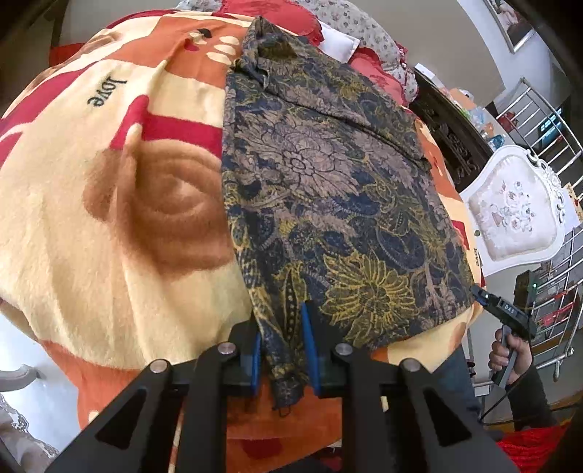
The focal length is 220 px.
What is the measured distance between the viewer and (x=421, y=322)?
0.171 meters

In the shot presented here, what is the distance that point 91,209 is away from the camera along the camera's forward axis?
0.086 metres

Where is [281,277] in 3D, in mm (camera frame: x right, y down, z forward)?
(0, 17, 133)

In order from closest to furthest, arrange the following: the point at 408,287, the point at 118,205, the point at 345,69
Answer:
1. the point at 118,205
2. the point at 408,287
3. the point at 345,69

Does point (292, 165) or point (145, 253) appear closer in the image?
point (145, 253)

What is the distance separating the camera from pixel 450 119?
2.954 ft

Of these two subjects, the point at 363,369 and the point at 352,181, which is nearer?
the point at 363,369

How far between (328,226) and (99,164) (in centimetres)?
17.3

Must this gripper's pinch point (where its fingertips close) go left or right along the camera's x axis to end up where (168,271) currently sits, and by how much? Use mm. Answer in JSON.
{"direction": "left", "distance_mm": 56}

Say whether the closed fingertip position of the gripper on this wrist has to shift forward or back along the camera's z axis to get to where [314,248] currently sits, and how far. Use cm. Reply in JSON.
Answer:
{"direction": "forward", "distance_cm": 2.7}

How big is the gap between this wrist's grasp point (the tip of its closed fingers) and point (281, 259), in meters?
0.029

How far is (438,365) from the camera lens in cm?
17.5

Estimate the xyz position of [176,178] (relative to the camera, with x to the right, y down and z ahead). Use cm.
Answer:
(-6.8, -4.5, 12.7)

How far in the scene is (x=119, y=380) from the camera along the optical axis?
0.218ft

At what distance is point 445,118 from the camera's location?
93.3 cm

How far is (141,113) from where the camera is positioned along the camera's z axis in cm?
11.4

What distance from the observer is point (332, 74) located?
12.64 inches

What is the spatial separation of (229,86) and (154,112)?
0.350 ft

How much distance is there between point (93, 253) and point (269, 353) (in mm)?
97

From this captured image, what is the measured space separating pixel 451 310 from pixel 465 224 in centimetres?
46.1

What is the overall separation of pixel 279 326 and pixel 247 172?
0.355ft

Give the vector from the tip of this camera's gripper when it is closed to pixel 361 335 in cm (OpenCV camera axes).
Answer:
(5.6, 2.6, 1.0)

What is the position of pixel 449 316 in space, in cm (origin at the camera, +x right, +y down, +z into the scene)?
(19.6, 7.9, 19.7)

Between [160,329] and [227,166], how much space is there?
4.38 inches

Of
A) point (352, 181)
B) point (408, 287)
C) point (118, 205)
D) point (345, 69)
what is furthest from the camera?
point (345, 69)

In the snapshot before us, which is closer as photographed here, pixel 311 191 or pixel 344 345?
pixel 344 345

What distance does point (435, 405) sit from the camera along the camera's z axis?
4.3 centimetres
